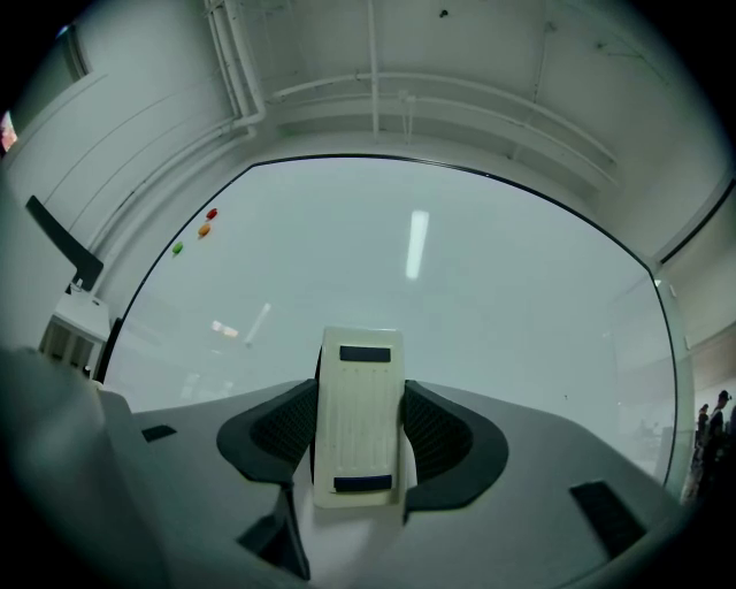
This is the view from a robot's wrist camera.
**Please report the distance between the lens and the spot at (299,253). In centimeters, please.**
That's 19.4cm.

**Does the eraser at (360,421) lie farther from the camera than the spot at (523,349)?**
No

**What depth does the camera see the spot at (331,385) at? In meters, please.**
I'd say 0.091m.

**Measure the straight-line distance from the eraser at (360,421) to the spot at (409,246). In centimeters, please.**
16.5cm

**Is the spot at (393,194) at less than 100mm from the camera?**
No

